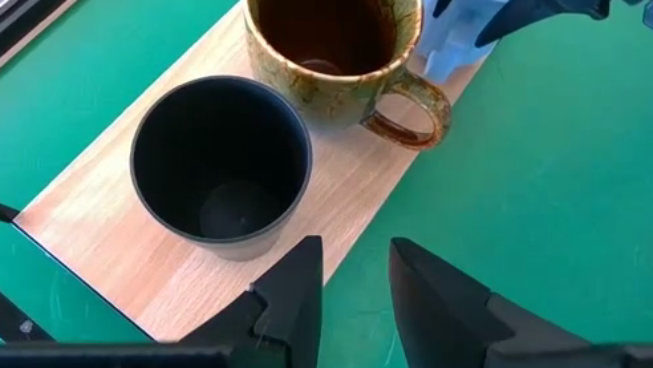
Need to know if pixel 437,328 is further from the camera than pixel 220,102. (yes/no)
No
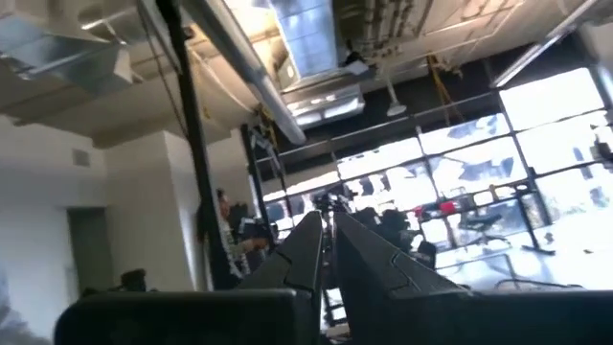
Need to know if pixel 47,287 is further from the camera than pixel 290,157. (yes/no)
No
